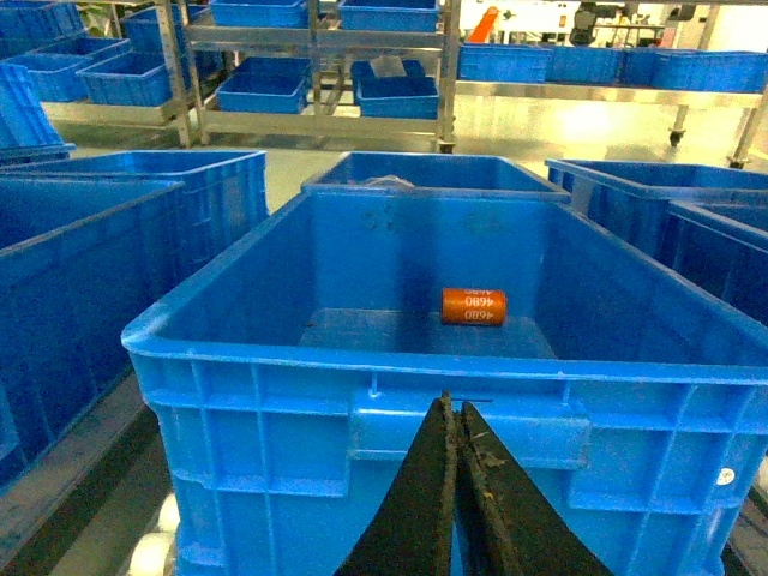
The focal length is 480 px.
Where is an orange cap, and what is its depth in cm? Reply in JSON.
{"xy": [465, 306], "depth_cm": 59.1}
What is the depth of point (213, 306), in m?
0.291
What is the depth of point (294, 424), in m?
0.216
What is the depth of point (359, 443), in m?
0.200
